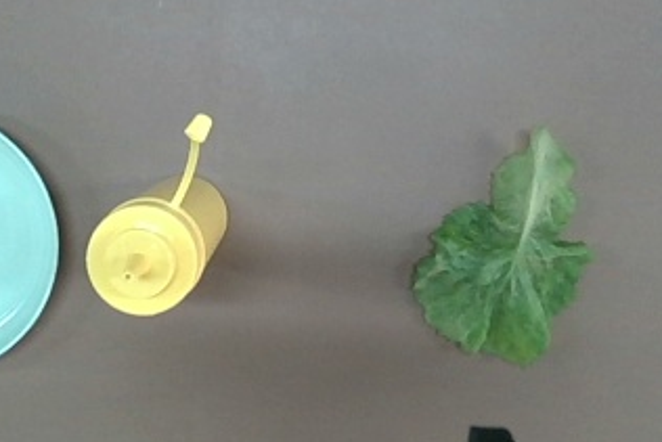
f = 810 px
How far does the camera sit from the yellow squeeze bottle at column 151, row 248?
The depth of the yellow squeeze bottle at column 151, row 248 is 43.2 cm.
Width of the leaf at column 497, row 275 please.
The true width of the leaf at column 497, row 275 is 10.6 cm.
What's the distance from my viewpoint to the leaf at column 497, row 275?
The distance from the camera to the leaf at column 497, row 275 is 58.7 cm.
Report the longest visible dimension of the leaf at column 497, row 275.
At its longest, the leaf at column 497, row 275 measures roughly 16.2 cm.
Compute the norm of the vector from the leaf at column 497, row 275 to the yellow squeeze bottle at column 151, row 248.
The straight-line distance between the leaf at column 497, row 275 and the yellow squeeze bottle at column 151, row 248 is 27.5 cm.
